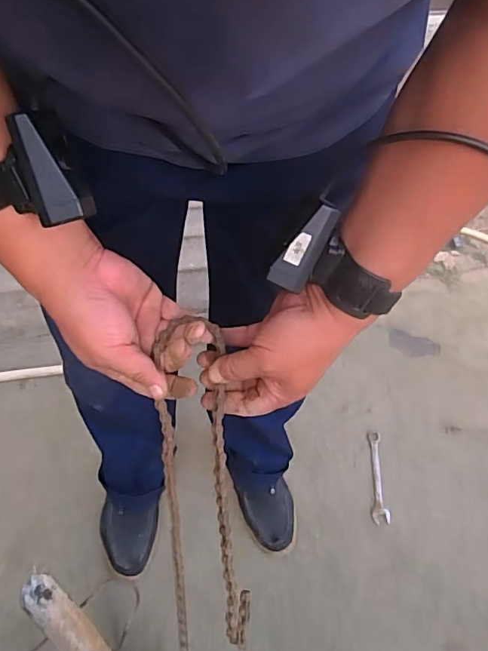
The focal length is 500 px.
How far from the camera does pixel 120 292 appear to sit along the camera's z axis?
39.5 cm

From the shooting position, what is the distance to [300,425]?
104.8 centimetres

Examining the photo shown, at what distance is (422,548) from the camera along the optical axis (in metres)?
0.919

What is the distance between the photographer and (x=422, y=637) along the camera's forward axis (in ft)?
2.701

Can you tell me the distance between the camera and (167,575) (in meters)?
0.855

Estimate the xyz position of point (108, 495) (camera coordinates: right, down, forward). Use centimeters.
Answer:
(-24.6, 30.8, 89.1)

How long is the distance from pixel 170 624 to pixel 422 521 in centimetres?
49.9

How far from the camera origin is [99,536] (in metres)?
0.900

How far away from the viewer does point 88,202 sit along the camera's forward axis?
1.070 ft

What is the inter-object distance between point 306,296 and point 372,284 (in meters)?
0.058

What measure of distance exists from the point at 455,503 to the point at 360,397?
28.0 centimetres

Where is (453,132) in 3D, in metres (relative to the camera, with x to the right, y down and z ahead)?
(0.126, -0.116, 0.303)

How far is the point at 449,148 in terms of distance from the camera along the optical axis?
305 millimetres

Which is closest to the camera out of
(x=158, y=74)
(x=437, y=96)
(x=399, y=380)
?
(x=158, y=74)

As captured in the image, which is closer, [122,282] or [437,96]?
[437,96]

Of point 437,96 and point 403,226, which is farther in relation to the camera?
point 403,226

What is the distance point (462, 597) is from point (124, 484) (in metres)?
0.616

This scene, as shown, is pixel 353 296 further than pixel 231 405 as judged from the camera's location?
No

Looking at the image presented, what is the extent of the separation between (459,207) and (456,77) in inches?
3.01

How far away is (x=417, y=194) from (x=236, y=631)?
1.260 feet

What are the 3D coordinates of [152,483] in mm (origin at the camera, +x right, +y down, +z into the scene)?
(-160, 277, 865)

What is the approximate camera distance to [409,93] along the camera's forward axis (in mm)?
326

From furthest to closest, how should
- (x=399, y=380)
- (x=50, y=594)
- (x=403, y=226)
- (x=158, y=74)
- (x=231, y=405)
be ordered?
1. (x=399, y=380)
2. (x=50, y=594)
3. (x=231, y=405)
4. (x=403, y=226)
5. (x=158, y=74)
